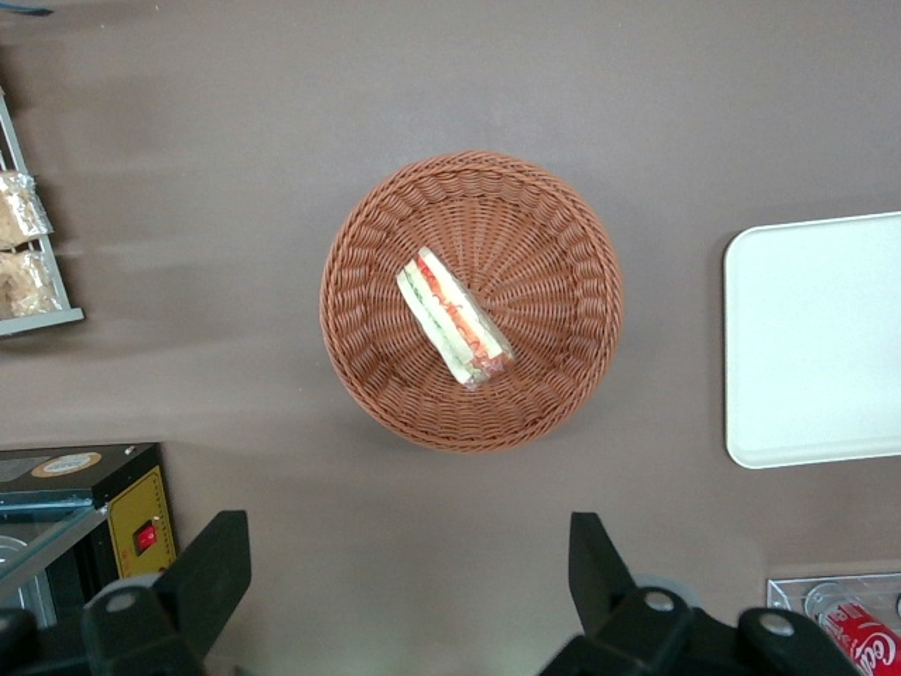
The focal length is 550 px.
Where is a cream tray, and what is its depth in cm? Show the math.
Pixel: (817, 340)
Opposite edges: (812, 221), (812, 462)
Apparent span = 462 - 221 = 241 px
True span ~ 26.6 cm
Depth = focal length * true span / apparent span = 550 * 26.6 / 241 = 60.7 cm
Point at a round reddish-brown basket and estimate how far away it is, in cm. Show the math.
Pixel: (565, 227)
Opposite edges: (364, 409), (578, 195)
Apparent span = sqrt((578 - 364)**2 + (409 - 195)**2) = 303 px
True span ~ 29.4 cm
Depth = focal length * true span / apparent span = 550 * 29.4 / 303 = 53.4 cm
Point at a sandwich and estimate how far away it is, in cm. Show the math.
Pixel: (455, 321)
Opposite edges: (426, 333), (473, 300)
Apparent span = sqrt((473 - 426)**2 + (333 - 300)**2) = 57 px
True span ~ 5.2 cm
Depth = focal length * true span / apparent span = 550 * 5.2 / 57 = 50.2 cm
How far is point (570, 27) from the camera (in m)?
0.53
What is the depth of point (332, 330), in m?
0.54
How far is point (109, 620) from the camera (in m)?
0.10
